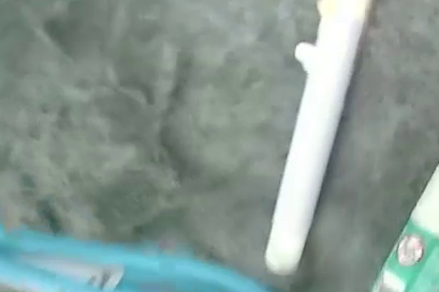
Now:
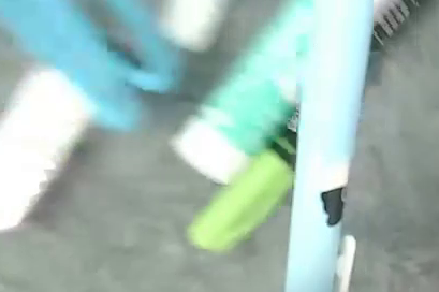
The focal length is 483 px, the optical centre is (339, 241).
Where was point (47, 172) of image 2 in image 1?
out of view
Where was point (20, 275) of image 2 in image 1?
out of view
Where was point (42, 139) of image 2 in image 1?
out of view
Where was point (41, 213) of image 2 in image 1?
out of view
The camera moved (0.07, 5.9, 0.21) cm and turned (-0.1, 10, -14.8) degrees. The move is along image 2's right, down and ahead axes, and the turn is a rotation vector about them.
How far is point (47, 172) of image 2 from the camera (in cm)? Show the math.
Same point in image 1: out of view, so can't triangulate
Depth by eye: about 14.9 cm
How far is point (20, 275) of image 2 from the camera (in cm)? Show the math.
Same point in image 1: out of view, so can't triangulate
Depth by eye: about 17.1 cm
